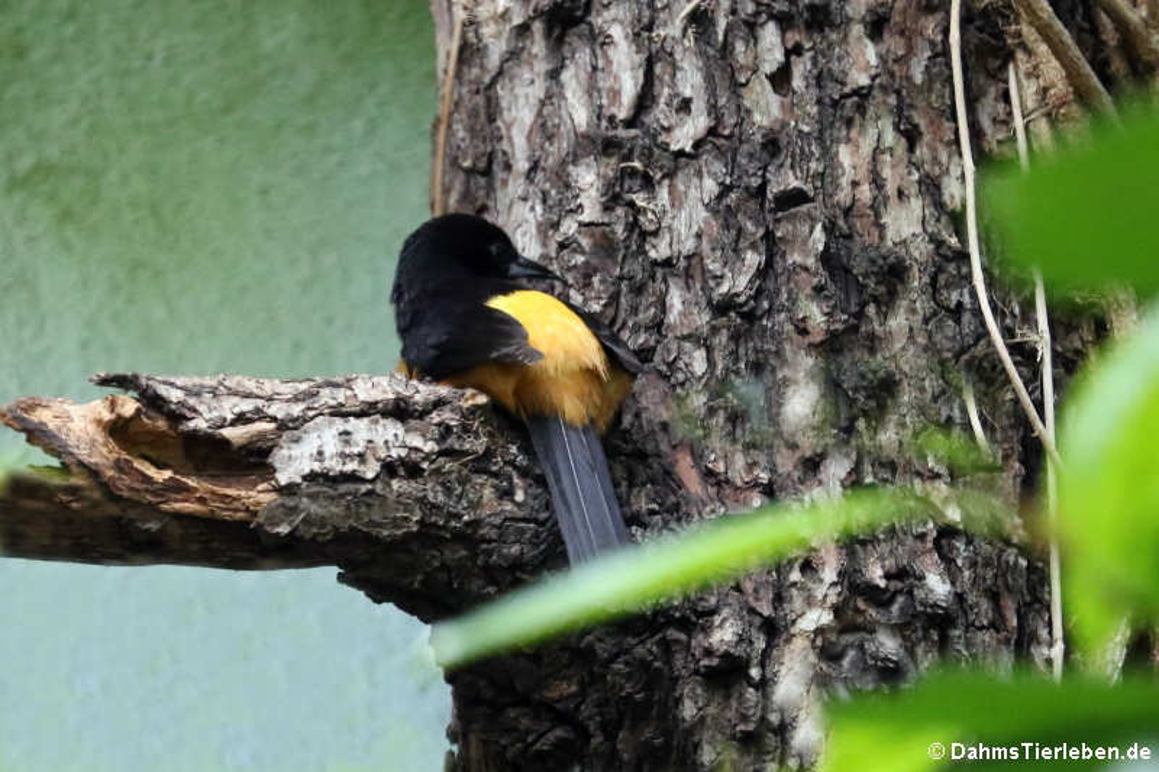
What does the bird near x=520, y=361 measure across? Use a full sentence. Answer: The width of the bird near x=520, y=361 is 7.1 centimetres.
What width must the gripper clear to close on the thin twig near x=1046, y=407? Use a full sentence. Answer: Measured across, the thin twig near x=1046, y=407 comes to 0.4 centimetres.
